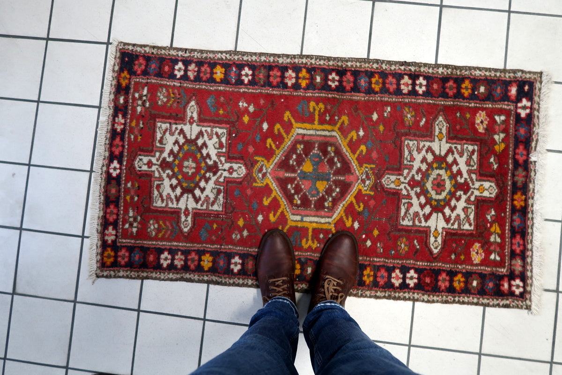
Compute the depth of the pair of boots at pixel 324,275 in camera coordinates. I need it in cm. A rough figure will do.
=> 114 centimeters
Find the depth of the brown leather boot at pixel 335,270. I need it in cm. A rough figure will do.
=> 113 centimeters
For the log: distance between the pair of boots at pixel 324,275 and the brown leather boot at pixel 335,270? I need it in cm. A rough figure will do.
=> 4 centimeters
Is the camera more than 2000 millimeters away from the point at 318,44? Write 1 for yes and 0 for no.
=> 0
